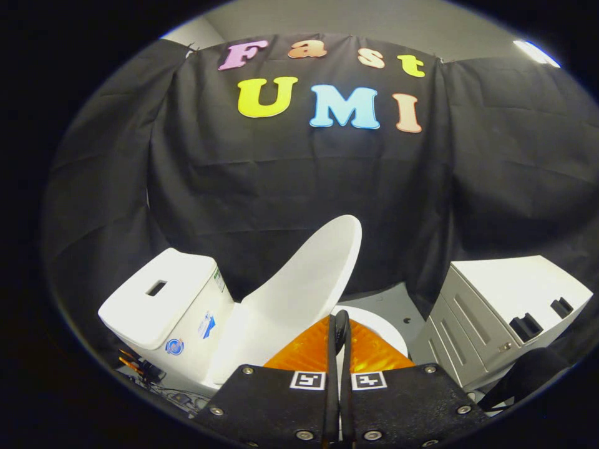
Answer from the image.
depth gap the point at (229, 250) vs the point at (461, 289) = 746 mm.
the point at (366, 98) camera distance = 900 mm.
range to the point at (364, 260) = 1192 mm.
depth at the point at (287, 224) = 1091 mm.
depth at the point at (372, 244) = 1155 mm.
